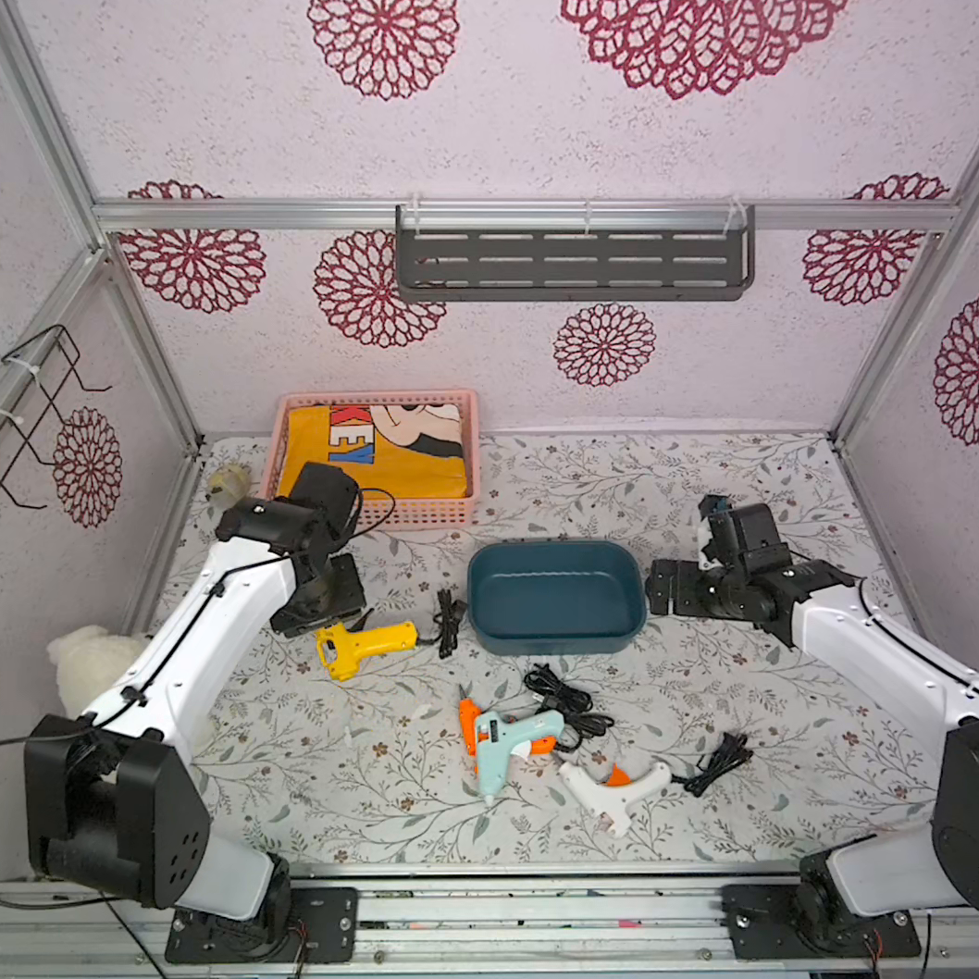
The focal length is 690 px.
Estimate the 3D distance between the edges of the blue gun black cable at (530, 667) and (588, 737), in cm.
11.6
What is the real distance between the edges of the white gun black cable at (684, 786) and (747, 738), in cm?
10.6
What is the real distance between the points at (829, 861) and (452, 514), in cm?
65.4
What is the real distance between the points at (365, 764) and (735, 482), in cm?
75.5
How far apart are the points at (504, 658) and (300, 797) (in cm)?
31.6
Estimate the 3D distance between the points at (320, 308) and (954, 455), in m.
0.974
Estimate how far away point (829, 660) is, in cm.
59.4
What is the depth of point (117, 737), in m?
0.436
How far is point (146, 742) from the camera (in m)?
0.427
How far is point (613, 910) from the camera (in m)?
0.784
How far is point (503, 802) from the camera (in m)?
0.845
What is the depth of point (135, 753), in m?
0.419
